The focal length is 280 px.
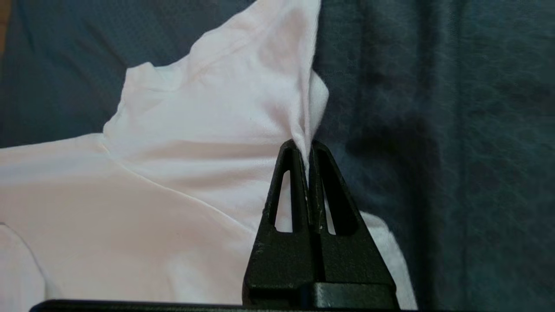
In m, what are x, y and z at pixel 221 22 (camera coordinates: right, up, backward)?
(-0.046, 0.110, -0.226)

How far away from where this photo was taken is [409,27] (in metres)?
0.145

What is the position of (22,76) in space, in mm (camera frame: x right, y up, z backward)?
(-409, 129, -439)

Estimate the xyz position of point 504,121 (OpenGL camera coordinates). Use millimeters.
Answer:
(100, 16, -121)

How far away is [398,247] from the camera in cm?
13.2

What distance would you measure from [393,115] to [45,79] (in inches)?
18.72

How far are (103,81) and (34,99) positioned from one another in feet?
0.641

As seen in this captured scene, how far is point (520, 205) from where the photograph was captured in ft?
0.370

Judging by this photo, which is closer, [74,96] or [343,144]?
[343,144]

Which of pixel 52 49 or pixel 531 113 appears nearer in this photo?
pixel 531 113

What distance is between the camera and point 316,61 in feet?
0.584

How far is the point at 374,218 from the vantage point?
0.136 meters

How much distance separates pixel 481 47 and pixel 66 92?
1.437 ft

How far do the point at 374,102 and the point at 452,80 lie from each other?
0.121 ft

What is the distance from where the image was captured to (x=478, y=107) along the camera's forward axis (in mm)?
127

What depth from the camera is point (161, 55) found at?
26.8 centimetres

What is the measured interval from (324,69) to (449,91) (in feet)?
0.235

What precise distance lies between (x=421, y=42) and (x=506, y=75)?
4.0 centimetres

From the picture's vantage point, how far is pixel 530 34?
0.121m

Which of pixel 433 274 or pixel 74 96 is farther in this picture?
pixel 74 96

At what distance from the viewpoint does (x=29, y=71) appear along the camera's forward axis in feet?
1.395
